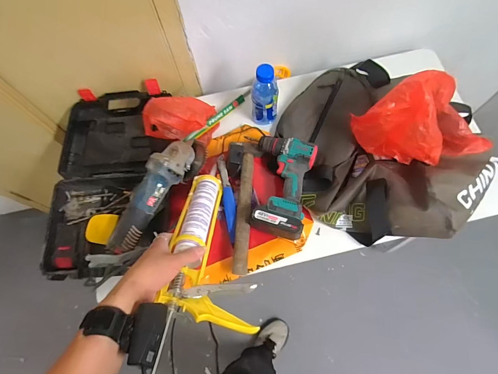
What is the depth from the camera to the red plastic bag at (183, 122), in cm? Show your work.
Edge pixels: (141, 116), (217, 126)
True span across the view ~ 18.9 cm
Apparent span = sqrt((217 - 141)**2 + (126 - 116)**2) = 77 px
Focal length ~ 300 px
Distance = focal length * true span / apparent span = 300 * 18.9 / 77 = 73.6 cm
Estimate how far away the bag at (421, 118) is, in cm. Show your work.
Edge pixels: (356, 141), (455, 81)
True span across the view ~ 23.0 cm
Apparent span = sqrt((455 - 356)**2 + (141 - 81)**2) = 116 px
Distance = focal length * true span / apparent span = 300 * 23.0 / 116 = 59.5 cm
